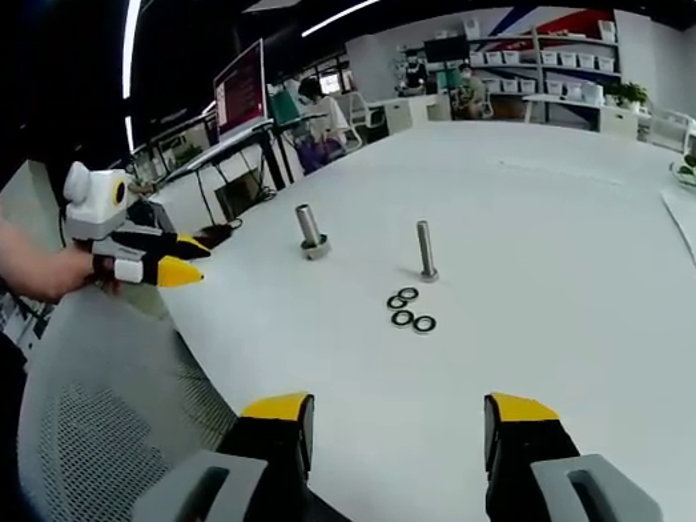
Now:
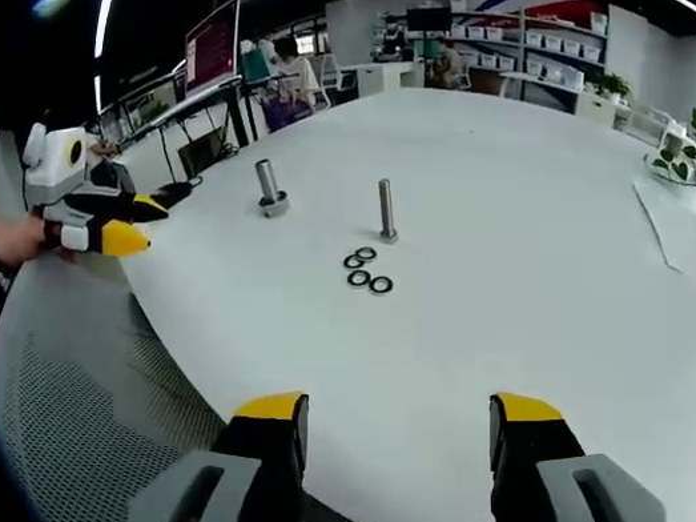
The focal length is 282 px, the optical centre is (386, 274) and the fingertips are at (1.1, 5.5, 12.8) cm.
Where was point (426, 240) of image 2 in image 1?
[466, 277]
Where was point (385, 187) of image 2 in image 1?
[423, 227]
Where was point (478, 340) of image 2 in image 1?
[518, 372]
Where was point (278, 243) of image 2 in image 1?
[320, 284]
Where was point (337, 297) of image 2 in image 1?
[380, 337]
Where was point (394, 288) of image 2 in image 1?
[437, 326]
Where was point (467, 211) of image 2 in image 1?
[504, 244]
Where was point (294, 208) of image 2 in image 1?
[335, 250]
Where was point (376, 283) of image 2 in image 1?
[419, 322]
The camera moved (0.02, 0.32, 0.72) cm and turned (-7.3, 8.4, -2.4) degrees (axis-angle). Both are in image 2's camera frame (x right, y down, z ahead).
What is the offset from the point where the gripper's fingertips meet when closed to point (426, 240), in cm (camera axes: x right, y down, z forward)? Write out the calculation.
Match in image 1: (466, 277)
Lens distortion: small
Without the rotation = (466, 277) rotated by (7.3, -8.4, 2.4) degrees = (424, 244)
Shift in y = 244 − 240 = 4 px, too small to triangulate
Estimated depth ≈ 26.2 cm
Right of the camera = (x − centre x) × depth ÷ focal length = (426 − 386) × 26.2 ÷ 282 = 3.7 cm
Down from the camera = (y − centre y) × depth ÷ focal length = (240 − 274) × 26.2 ÷ 282 = -3.2 cm
From the fingertips = (right, down, depth) − fingertips = (3.7, -3.2, 26.2) − (1.1, 5.5, 12.8) = (2.6, -8.7, 13.4) cm
Between the fingers? no
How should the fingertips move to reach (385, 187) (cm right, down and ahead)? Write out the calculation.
Match in image 1: (423, 227)
Lens distortion: small
Without the rotation = (423, 227) rotated by (7.3, -8.4, 2.4) degrees = (385, 190)
Shift in y = 190 − 187 = 3 px, too small to triangulate
Estimated depth ≈ 22.7 cm
Right of the camera ≈ -0.1 cm
Down from the camera ≈ -7.3 cm
From the fingertips = (right, down, depth) − fingertips = (-0.1, -7.3, 22.7) − (1.1, 5.5, 12.8) = (-1.2, -12.8, 9.9) cm
Between the fingers? no
